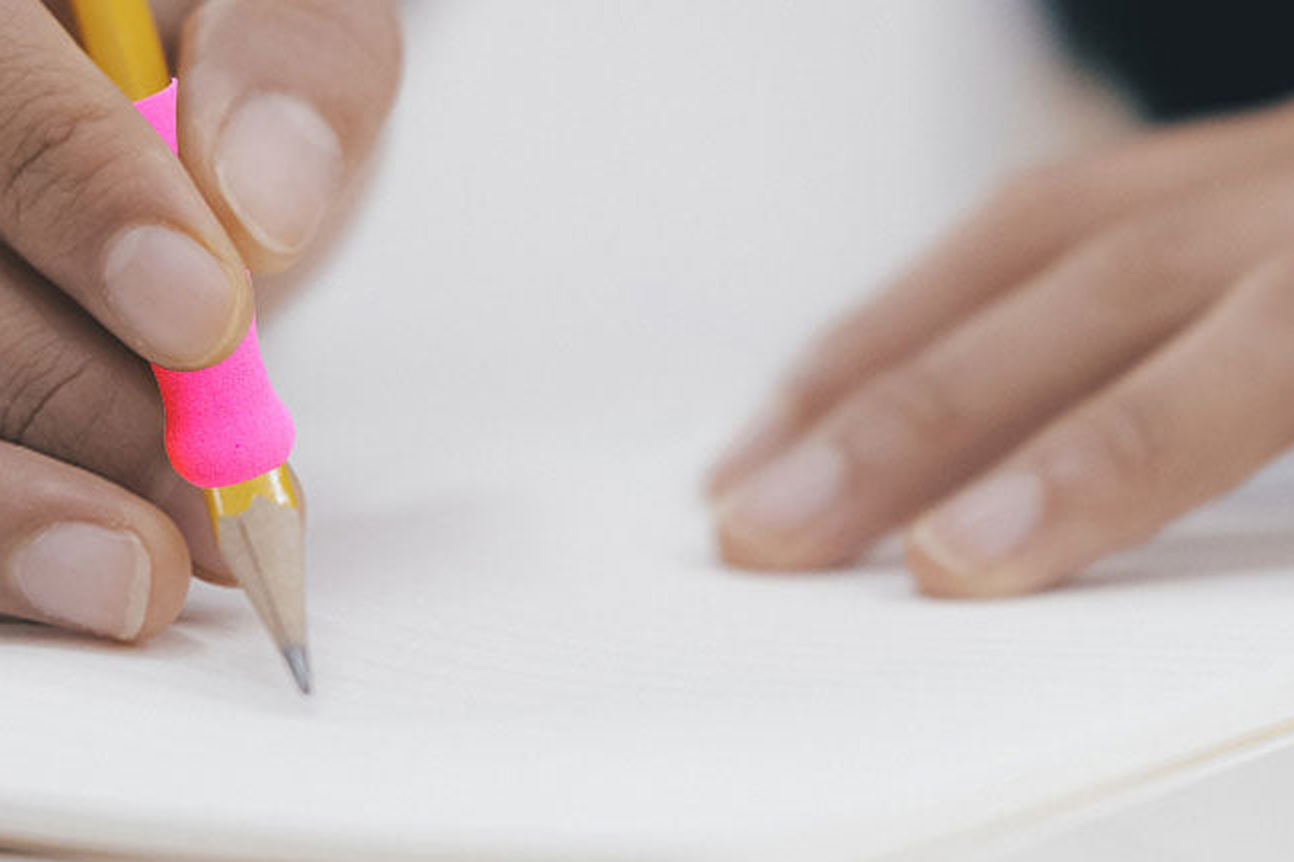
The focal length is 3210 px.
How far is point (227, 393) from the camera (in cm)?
31.0
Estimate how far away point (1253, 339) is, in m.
0.358
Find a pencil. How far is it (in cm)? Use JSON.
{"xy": [127, 47], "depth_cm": 33.8}
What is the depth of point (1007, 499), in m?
0.333
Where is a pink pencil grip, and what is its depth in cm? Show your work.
Location: (217, 395)
Endpoints: (161, 91), (237, 483)
Apparent size = √((237 − 161)² + (483 − 91)²) = 399 px
Actual size ≈ 3.9 cm
Distance from the camera = focal length × actual size / apparent size = 3210 × 3.9 / 399 = 31.4 cm
